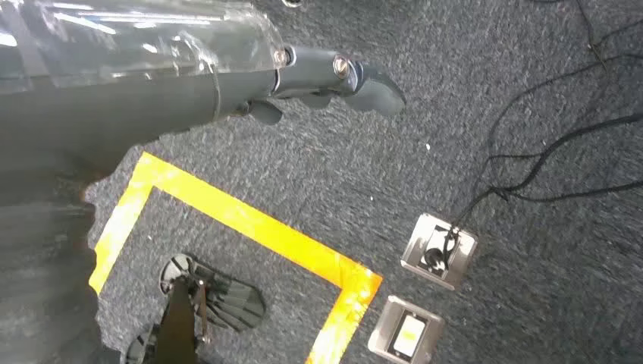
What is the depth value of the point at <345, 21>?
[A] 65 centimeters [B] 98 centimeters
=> A
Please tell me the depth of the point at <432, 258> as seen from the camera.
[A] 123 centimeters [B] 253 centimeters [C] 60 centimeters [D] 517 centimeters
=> C
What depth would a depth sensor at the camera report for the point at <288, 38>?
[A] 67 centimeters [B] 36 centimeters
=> A
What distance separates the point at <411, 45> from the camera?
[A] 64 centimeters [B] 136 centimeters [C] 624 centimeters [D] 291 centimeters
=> A
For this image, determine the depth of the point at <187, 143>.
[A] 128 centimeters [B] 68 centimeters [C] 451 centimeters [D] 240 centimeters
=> B
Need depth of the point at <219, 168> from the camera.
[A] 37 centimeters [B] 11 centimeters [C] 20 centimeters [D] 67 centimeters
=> D
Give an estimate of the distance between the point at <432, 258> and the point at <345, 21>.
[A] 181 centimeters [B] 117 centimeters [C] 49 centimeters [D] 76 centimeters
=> C
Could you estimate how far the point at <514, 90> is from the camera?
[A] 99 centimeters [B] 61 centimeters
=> B
